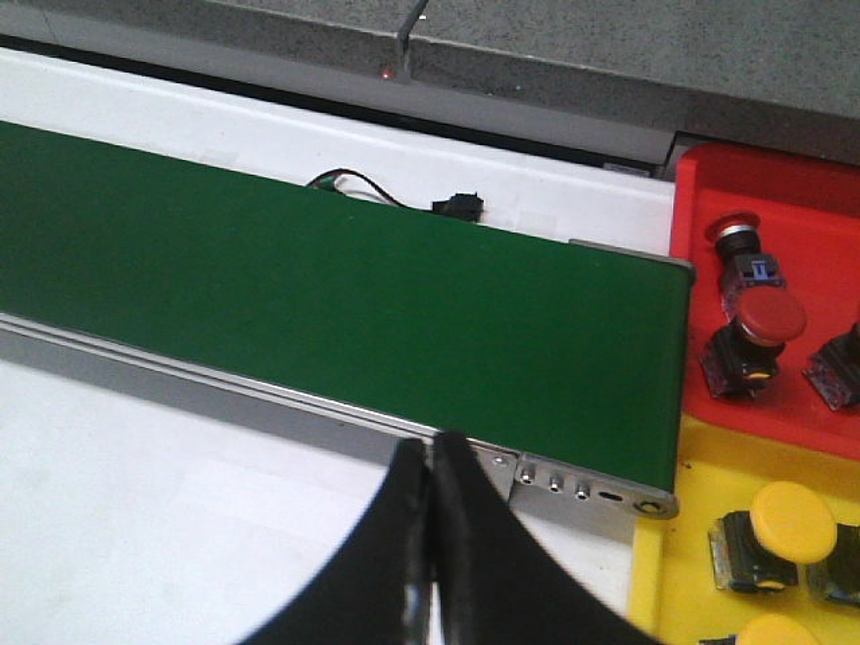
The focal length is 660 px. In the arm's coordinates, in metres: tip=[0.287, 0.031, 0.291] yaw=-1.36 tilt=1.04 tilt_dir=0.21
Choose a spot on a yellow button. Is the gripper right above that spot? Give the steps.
Yellow button: pixel (793, 520)
Where the gripper would land: below the image
Error right in the image ~ 0.162 m
Error up in the image ~ 0.069 m
Image right, in the arm's axes = (cos(yaw), sin(yaw)) = (cos(-1.36), sin(-1.36)) = (0.209, -0.978)
Image up, in the arm's axes = (-sin(yaw), cos(yaw)) = (0.978, 0.209)
Move = error right * image right + error up * image up = 0.162 * (0.209, -0.978) + 0.069 * (0.978, 0.209) = (0.101, -0.144) m
Target = tip + move = (0.287, 0.031) + (0.101, -0.144) = (0.388, -0.113) m
Distance to move = sqrt(0.101**2 + (-0.144)**2) = 0.176 m
Lined up (within 0.02 m)? 0.176 >= 0.02, so no
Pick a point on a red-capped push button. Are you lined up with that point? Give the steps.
Red-capped push button: pixel (771, 316)
Where the gripper would land: below the image
Error right in the image ~ 0.189 m
Error up in the image ~ 0.185 m
Image right, in the arm's axes = (cos(yaw), sin(yaw)) = (cos(-1.36), sin(-1.36)) = (0.209, -0.978)
Image up, in the arm's axes = (-sin(yaw), cos(yaw)) = (0.978, 0.209)
Move = error right * image right + error up * image up = 0.189 * (0.209, -0.978) + 0.185 * (0.978, 0.209) = (0.220, -0.146) m
Target = tip + move = (0.287, 0.031) + (0.220, -0.146) = (0.507, -0.115) m
Distance to move = sqrt(0.220**2 + (-0.146)**2) = 0.264 m
Lined up (within 0.02 m)? 0.264 >= 0.02, so no
